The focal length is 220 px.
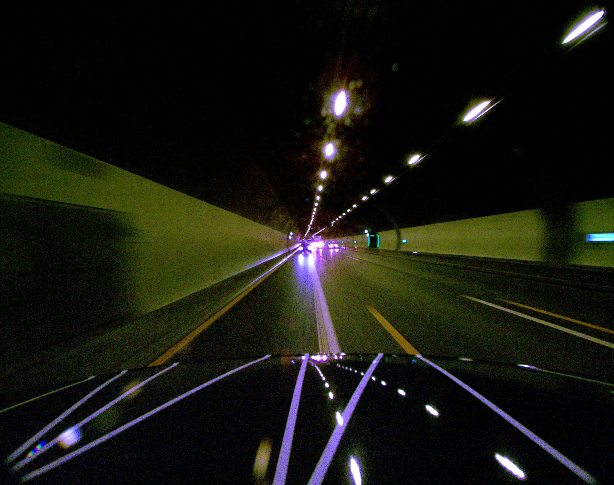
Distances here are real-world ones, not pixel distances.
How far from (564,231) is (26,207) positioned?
18812 mm

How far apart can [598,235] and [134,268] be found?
17.6 m

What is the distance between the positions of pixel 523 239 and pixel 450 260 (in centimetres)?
583

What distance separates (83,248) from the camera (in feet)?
12.0

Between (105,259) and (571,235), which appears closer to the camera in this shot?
(105,259)

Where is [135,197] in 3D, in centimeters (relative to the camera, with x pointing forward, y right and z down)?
(471, -369, -97)

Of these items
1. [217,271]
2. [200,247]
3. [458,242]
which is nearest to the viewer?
[200,247]

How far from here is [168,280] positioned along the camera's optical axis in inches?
225

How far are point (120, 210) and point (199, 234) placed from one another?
126 inches

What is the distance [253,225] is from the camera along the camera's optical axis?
14.7 meters

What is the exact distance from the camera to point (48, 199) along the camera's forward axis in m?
3.19

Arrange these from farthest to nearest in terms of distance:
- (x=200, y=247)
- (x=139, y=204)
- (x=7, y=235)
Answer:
(x=200, y=247) > (x=139, y=204) > (x=7, y=235)

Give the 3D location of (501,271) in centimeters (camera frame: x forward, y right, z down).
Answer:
(851, 759, 115)

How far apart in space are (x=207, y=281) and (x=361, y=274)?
640 cm

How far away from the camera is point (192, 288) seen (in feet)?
21.8

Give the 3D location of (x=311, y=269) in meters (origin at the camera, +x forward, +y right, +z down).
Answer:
(12.82, 0.25, 1.57)

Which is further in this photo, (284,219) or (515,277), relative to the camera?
(284,219)

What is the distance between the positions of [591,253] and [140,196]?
17.5 metres

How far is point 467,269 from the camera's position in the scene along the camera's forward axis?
1040 centimetres

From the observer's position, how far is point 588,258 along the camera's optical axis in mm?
10046

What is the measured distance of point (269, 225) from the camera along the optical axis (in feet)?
65.0

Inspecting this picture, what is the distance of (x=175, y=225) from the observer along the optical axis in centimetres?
620
